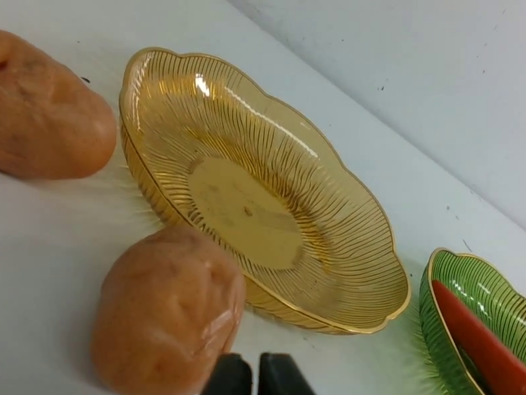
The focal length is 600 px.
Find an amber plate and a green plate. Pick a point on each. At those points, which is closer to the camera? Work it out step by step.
Amber plate: at (240, 172), depth ≈ 46.4 cm
Green plate: at (510, 314), depth ≈ 59.9 cm
Compare the depths: 46.4 < 59.9
Closer to the camera: amber plate
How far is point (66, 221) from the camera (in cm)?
31.5
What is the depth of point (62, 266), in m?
0.295
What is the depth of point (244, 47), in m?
0.659
